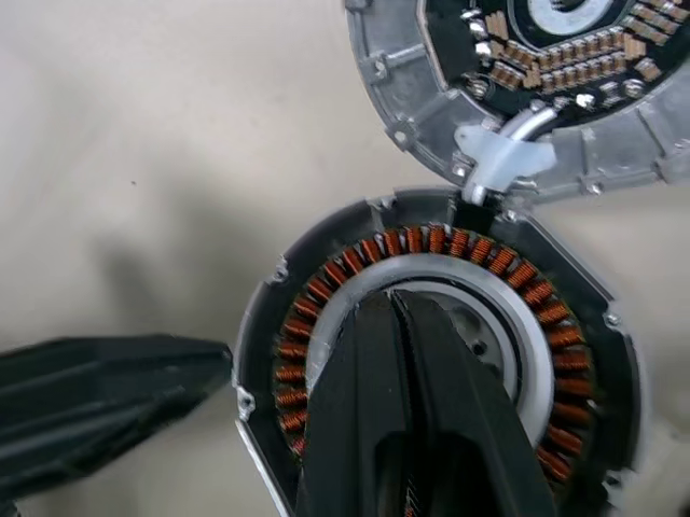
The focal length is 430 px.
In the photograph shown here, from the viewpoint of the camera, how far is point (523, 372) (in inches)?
3.94

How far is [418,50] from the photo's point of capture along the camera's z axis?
0.10m

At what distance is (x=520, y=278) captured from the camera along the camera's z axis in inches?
4.14

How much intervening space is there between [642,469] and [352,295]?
0.273 ft

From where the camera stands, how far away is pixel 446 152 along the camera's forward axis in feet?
0.35

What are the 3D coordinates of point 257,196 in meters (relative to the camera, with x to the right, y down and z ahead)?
(-0.032, -0.026, 0.160)

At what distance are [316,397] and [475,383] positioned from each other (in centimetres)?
2.5

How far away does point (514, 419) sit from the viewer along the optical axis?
61mm

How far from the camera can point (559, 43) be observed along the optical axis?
0.09 meters

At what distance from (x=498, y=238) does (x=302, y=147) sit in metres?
0.09

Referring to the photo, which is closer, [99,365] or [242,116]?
[99,365]

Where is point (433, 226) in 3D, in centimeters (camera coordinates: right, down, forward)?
(2.5, -1.0, 11.3)

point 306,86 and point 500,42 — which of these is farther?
point 306,86

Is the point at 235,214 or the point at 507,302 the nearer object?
the point at 507,302

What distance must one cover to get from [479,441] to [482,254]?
0.06 m

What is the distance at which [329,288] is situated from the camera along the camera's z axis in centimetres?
11.3

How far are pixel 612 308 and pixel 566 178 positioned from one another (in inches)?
1.30

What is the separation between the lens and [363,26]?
9.6cm

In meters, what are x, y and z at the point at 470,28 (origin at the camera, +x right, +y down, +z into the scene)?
(0.029, -0.054, 0.094)

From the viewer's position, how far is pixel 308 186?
0.16 meters

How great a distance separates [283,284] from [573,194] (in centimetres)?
7.7
